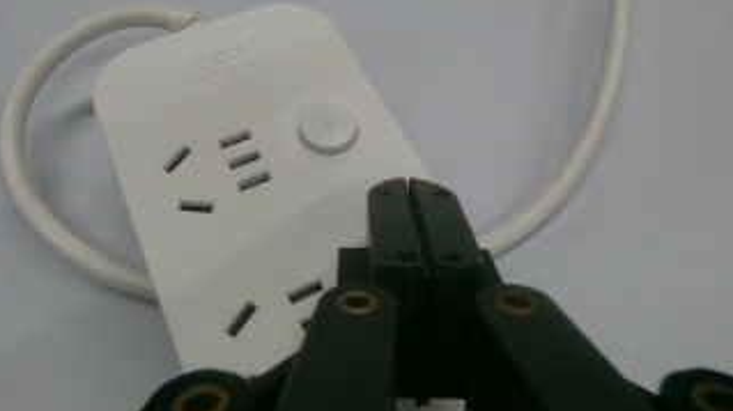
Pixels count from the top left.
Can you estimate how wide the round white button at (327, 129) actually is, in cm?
1.4 centimetres.
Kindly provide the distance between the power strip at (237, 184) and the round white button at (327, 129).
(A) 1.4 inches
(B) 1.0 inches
(B) 1.0 inches
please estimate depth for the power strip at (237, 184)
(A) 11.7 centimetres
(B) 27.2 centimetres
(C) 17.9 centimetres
(A) 11.7 centimetres
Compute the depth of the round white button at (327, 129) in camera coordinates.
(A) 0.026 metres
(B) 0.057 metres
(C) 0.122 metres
(C) 0.122 metres
